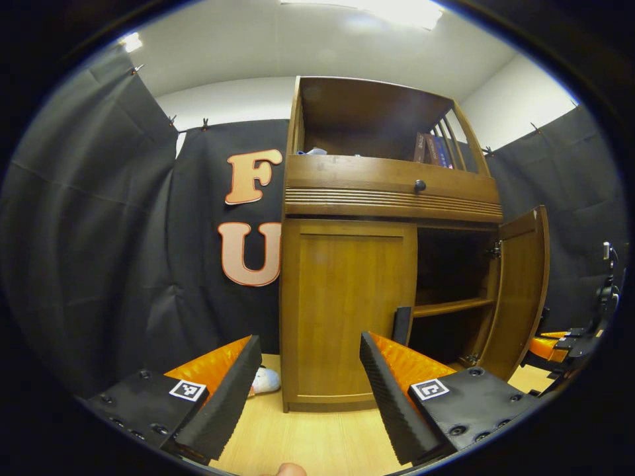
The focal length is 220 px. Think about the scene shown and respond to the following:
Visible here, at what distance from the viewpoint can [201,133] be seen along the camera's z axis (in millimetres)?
1014

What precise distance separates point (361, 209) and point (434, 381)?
1.208 ft

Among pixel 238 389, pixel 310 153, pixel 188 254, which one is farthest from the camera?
pixel 188 254

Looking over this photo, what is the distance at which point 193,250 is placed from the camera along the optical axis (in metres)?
0.90

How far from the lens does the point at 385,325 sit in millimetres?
398

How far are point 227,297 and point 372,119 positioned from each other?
1.12 m

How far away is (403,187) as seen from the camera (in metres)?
0.41

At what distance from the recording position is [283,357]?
379mm

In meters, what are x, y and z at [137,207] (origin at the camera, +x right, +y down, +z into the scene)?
(-0.727, -0.147, 0.619)

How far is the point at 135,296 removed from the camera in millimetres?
560

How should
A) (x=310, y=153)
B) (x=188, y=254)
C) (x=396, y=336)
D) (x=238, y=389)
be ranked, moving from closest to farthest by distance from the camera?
(x=238, y=389)
(x=396, y=336)
(x=310, y=153)
(x=188, y=254)

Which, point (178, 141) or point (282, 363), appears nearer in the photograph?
point (282, 363)

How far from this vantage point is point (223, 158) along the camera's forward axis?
974mm

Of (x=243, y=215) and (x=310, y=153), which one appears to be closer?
(x=310, y=153)

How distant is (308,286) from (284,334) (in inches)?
4.98

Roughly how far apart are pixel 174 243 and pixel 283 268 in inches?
28.59

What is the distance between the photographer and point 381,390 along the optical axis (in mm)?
79

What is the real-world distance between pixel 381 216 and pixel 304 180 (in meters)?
0.17

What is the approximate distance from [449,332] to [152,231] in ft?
4.18

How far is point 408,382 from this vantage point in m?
0.07

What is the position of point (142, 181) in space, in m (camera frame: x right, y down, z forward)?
(-0.745, -0.282, 0.646)

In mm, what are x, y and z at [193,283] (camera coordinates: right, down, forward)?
(-592, 251, 868)

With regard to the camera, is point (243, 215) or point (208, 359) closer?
point (208, 359)
